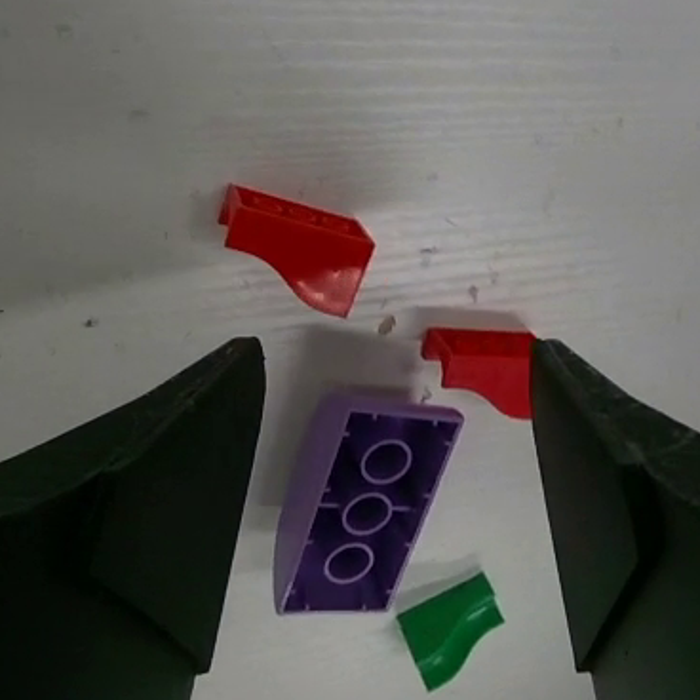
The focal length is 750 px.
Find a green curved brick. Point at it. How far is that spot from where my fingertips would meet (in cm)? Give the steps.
Where the fingertips would meet: at (390, 354), depth: about 14.9 cm
Green curved brick: at (442, 628), depth: about 23.2 cm
Ahead = object depth - fingertip depth = 23.2 - 14.9 = 8.3 cm
Right of the fingertips: about 1.3 cm
Down from the fingertips: about 9.5 cm
Straight-line distance = sqrt(ahead^2 + right^2 + down^2) = sqrt(8.3^2 + 1.3^2 + 9.5^2) = 12.7 cm
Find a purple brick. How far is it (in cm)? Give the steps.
Location: (373, 453)
Edge pixels: (290, 482), (418, 530)
Apparent span = sqrt((418 - 290)^2 + (530 - 482)^2) = 137 px
Real span: about 3.5 cm
Depth = focal length * real span / apparent span = 750 * 3.5 / 137 = 19.2 cm
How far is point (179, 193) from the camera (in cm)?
16.2
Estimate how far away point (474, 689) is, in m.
0.27
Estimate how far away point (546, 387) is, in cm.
12.4
